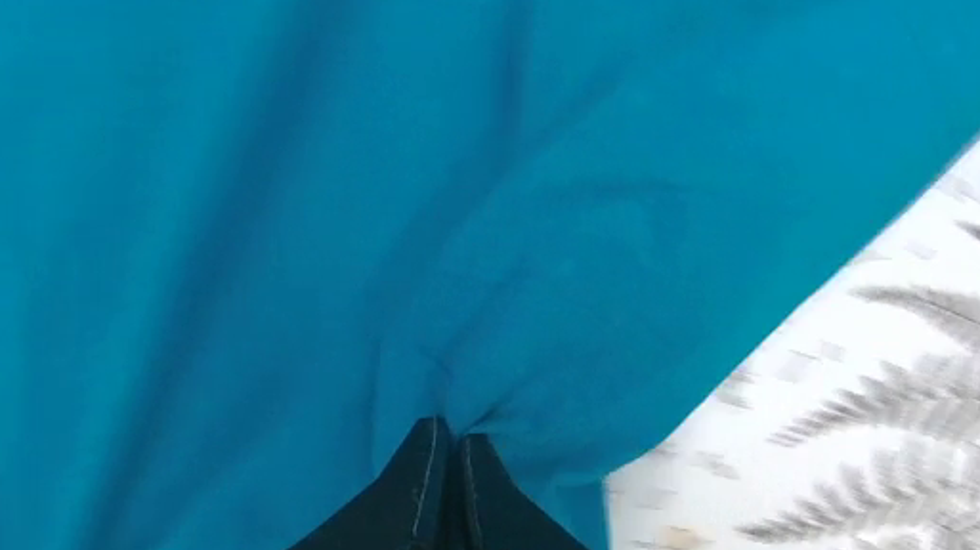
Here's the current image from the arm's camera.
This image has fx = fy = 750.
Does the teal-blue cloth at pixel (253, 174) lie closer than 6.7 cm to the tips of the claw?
No
